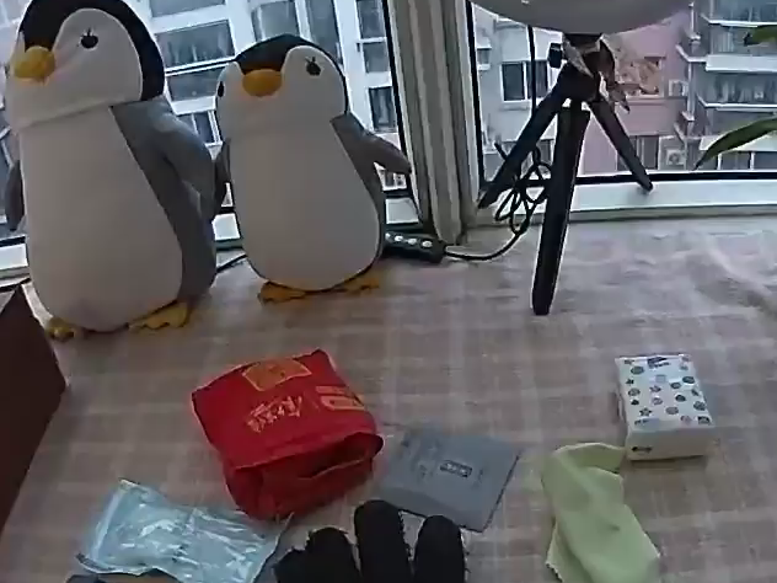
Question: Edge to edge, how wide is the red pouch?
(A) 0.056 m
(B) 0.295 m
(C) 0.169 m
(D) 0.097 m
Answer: D

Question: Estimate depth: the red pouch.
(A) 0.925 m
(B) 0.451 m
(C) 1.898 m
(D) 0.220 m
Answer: B

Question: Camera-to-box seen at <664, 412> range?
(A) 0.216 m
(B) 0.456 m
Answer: B

